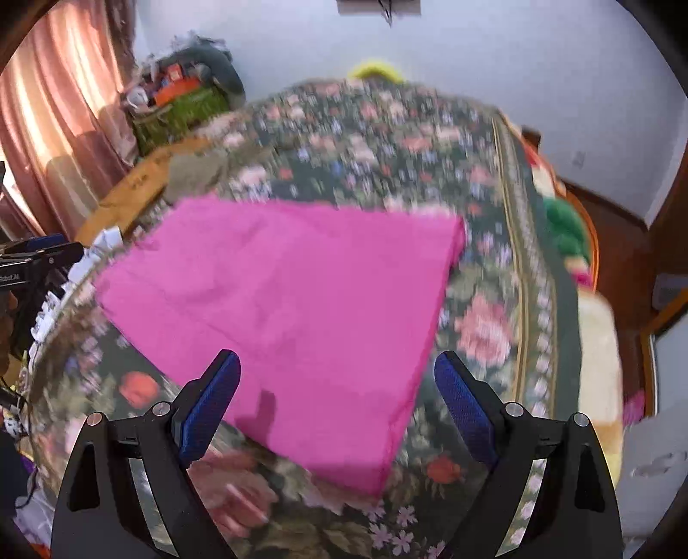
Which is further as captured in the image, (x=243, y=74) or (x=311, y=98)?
(x=243, y=74)

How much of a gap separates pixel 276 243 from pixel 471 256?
7.65 inches

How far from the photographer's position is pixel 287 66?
115.8 cm

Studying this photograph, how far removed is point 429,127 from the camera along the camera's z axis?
0.458 m

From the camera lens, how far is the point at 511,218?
0.266 m

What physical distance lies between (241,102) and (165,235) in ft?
5.693

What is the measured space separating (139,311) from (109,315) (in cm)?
3.8

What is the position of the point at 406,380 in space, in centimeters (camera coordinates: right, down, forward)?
(4.4, 6.1, 15.9)

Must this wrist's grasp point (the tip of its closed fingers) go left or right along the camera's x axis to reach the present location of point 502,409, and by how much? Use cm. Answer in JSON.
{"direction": "right", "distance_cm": 5.2}

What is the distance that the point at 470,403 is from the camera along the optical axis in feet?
0.249

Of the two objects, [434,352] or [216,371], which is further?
[434,352]

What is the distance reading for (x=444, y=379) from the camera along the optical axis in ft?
0.330

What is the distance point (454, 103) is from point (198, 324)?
25.68 inches

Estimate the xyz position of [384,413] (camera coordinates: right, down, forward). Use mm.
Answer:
(28, 74, 141)

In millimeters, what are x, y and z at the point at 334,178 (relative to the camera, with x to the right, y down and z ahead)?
(-3, -147, 346)

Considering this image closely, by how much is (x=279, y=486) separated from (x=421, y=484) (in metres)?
0.081

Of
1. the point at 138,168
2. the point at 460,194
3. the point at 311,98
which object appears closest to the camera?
the point at 460,194

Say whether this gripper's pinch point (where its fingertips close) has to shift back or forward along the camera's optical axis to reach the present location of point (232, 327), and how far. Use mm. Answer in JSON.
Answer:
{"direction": "forward", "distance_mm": 45}

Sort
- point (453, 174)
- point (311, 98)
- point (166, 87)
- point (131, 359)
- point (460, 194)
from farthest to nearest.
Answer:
point (166, 87) → point (311, 98) → point (453, 174) → point (460, 194) → point (131, 359)

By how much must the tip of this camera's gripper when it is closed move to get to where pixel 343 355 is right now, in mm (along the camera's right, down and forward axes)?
(3, 9, 41)

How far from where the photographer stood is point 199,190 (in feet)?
1.537

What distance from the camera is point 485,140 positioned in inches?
15.17

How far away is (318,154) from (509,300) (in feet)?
1.078

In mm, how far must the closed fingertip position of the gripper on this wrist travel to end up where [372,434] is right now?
50

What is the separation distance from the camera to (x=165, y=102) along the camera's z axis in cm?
102.7

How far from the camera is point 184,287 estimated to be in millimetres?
196

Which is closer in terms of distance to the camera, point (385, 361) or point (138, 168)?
point (385, 361)
